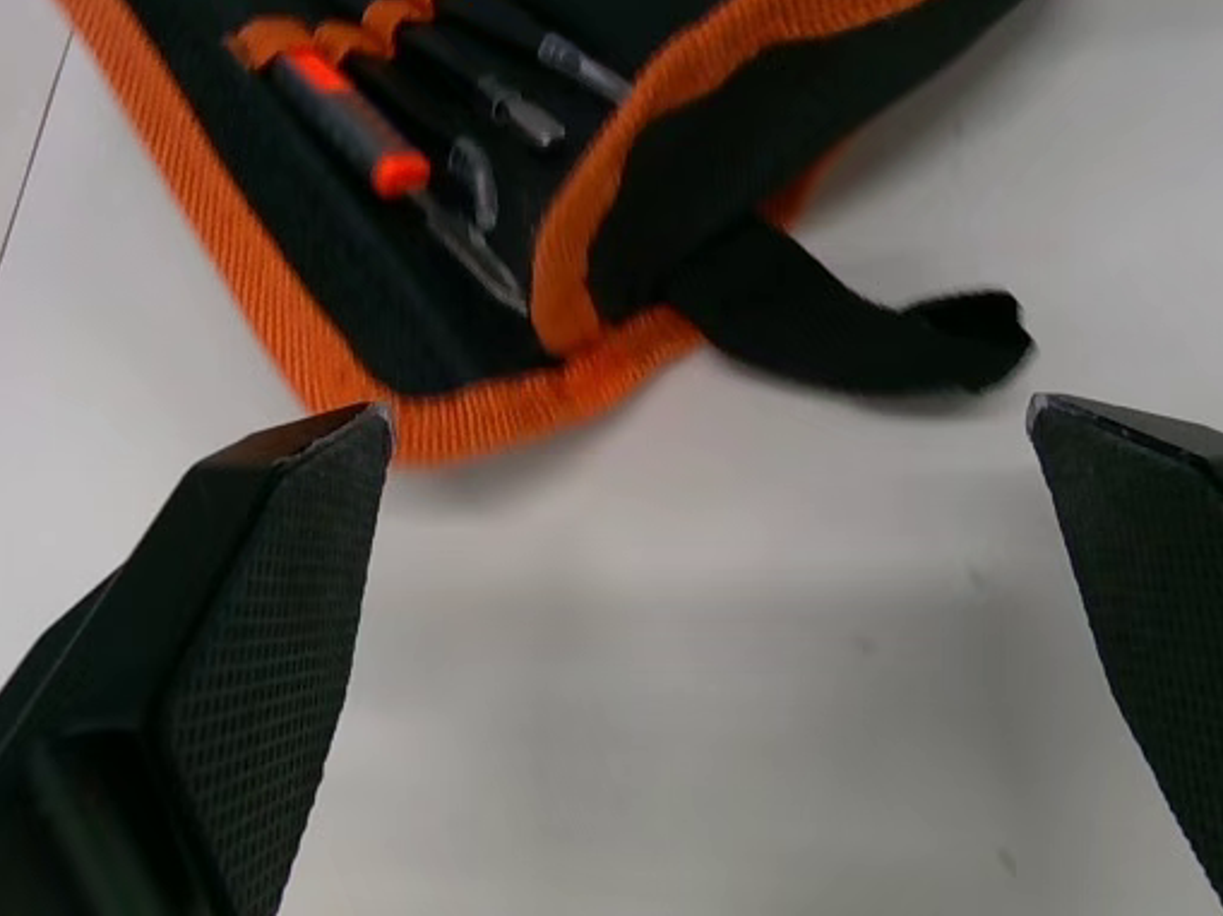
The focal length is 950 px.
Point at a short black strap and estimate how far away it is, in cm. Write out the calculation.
Pixel: (885, 332)
Endpoints: (681, 274), (1013, 370)
Size in pixels = sqrt((1013 - 681)^2 + (370 - 274)^2) = 346 px
True size ≈ 4.9 cm
Depth = focal length * true size / size in pixels = 950 * 4.9 / 346 = 13.5 cm
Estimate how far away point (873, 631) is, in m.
0.121
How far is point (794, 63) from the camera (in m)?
0.118
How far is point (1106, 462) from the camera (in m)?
0.087
